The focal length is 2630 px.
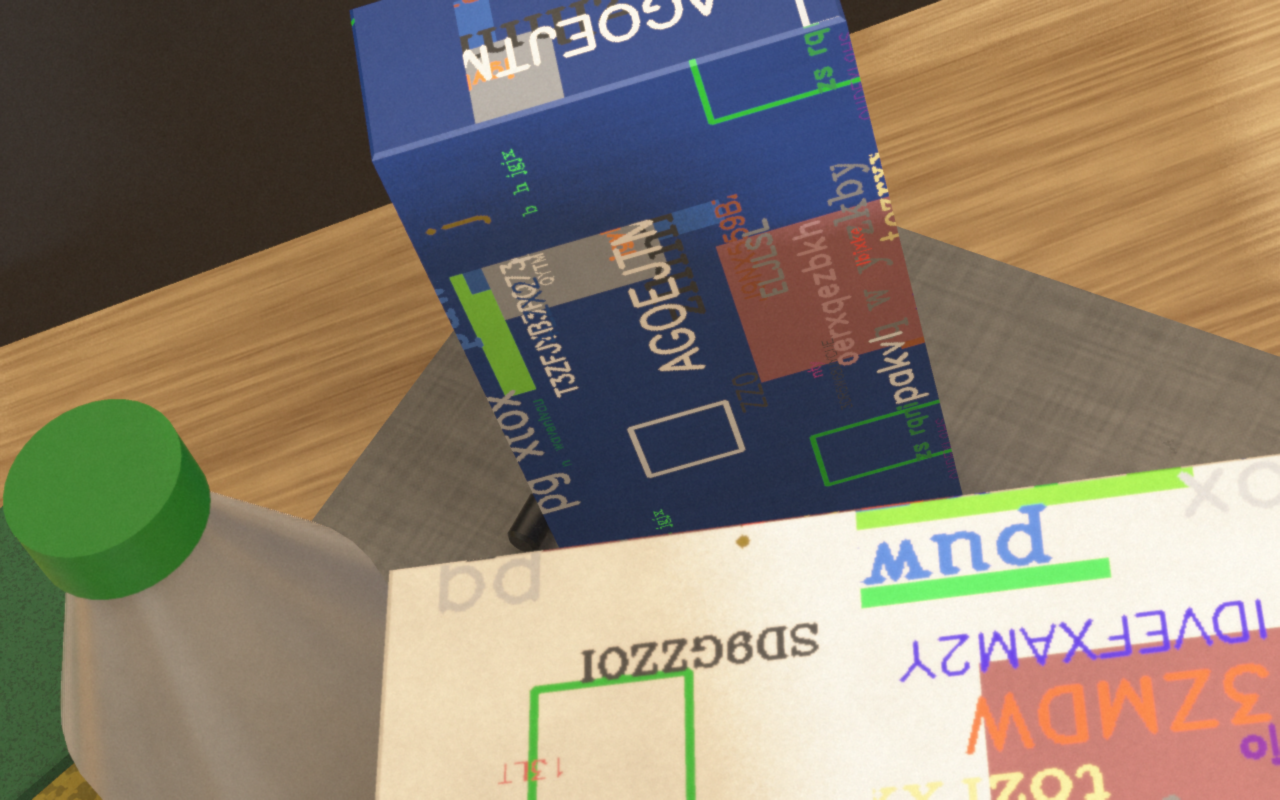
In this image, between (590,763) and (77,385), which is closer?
(590,763)

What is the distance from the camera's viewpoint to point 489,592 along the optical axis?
339 mm

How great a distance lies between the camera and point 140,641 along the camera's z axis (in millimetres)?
428

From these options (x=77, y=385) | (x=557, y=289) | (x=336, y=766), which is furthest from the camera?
(x=77, y=385)

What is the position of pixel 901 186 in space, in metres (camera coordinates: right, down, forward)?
(0.067, -0.055, 0.674)

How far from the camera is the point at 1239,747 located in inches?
11.90

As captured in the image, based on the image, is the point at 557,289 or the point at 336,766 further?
the point at 557,289

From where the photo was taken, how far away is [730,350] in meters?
0.53

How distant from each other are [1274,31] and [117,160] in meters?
0.39

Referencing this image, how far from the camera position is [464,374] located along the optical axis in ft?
2.20

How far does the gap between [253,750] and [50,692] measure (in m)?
0.19

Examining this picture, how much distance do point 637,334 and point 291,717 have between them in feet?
0.39

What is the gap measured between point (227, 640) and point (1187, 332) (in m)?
0.28

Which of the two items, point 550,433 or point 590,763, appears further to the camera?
point 550,433

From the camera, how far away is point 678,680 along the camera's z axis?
1.066ft

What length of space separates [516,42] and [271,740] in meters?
0.13

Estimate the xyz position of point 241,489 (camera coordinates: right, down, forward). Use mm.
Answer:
(-101, 23, 667)

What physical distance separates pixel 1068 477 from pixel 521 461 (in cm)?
14.0

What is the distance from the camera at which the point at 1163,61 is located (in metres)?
0.68

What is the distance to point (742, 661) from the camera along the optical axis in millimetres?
324

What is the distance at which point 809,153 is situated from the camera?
0.49 metres

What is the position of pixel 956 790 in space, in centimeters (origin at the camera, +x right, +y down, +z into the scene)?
(3.7, 4.6, 30.7)

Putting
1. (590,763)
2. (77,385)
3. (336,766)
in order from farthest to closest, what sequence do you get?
(77,385)
(336,766)
(590,763)
